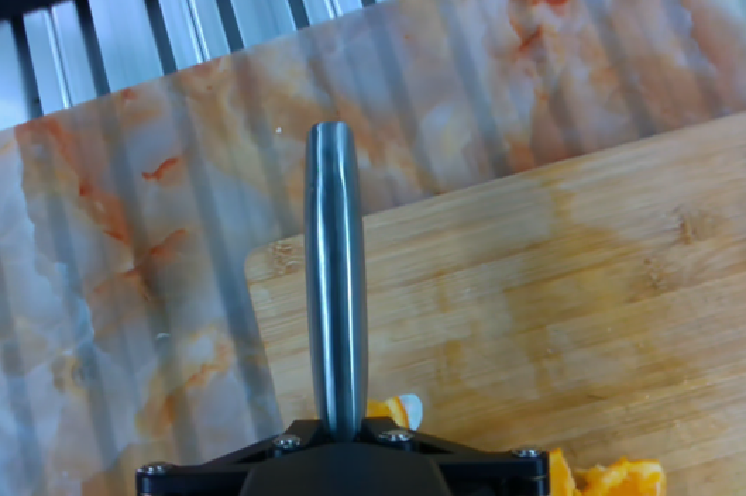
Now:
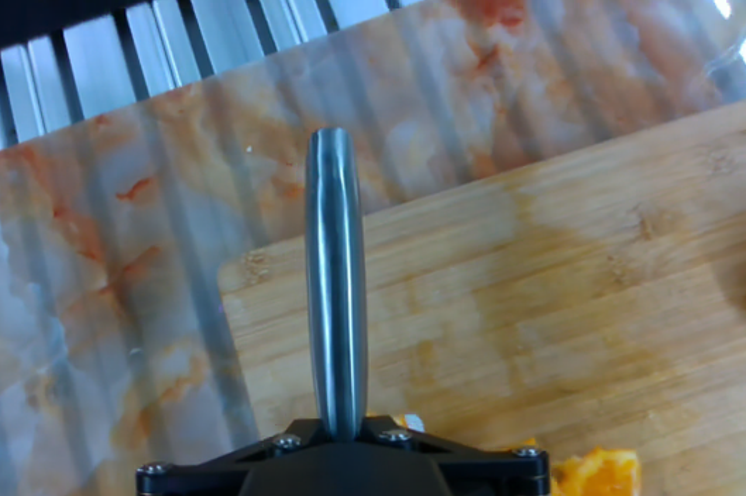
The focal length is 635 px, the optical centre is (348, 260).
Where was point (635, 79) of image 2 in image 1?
[684, 69]
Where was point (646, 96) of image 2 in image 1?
[695, 88]
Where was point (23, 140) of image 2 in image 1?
[48, 112]
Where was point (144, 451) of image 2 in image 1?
[169, 438]
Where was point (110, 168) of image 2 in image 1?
[136, 146]
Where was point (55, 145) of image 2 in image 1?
[81, 119]
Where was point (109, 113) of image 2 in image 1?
[135, 86]
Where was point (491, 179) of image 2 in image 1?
[529, 174]
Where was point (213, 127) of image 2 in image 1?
[241, 106]
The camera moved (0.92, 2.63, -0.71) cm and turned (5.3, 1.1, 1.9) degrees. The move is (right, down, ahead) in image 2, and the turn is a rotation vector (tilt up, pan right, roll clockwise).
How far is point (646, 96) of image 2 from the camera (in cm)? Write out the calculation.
Same point in image 1: (695, 88)
Lens distortion: small
With the camera's turn undone = (695, 88) rotated by (-5.3, -1.1, -1.9) degrees = (668, 140)
Parallax in y = 140 - 96 = 44 px
Pixels from centre = 140 - 260 = -120 px
Depth = (focal length · move down - pixels from centre · move ahead) / parallax = (635 · 2.63 - (-120) · (-0.71)) / 44 = (1670.05 - 85.2) / 44 = 1584.85 / 44 = 36.0 cm
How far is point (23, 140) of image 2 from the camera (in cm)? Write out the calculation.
Same point in image 1: (48, 112)
Lens distortion: small
With the camera's turn undone = (48, 112) rotated by (-5.3, -1.1, -1.9) degrees = (34, 182)
Parallax in y = 182 - 140 = 42 px
Pixels from centre = 182 - 260 = -78 px
Depth = (focal length · move down - pixels from centre · move ahead) / parallax = (635 · 2.63 - (-78) · (-0.71)) / 42 = (1670.05 - 55.38) / 42 = 1614.67 / 42 = 38.4 cm
